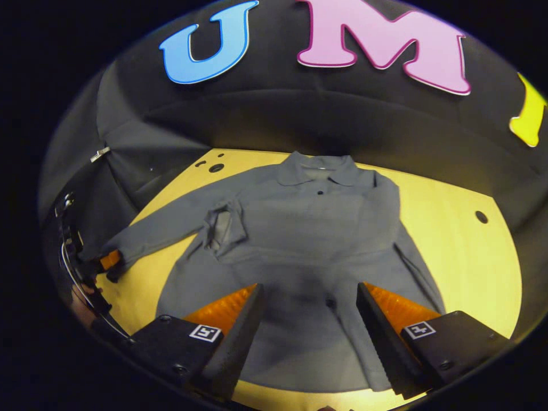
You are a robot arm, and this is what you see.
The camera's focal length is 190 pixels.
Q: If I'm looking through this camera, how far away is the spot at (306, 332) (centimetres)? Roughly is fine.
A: 20cm
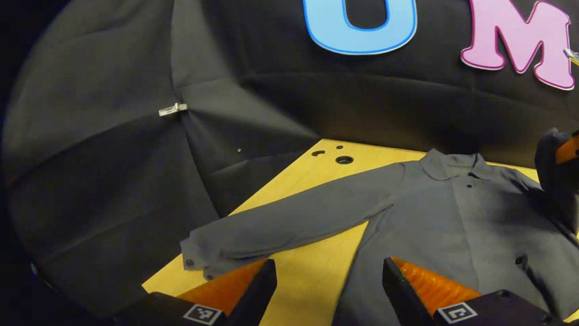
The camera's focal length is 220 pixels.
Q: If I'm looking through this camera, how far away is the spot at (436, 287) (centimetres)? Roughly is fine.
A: 9cm
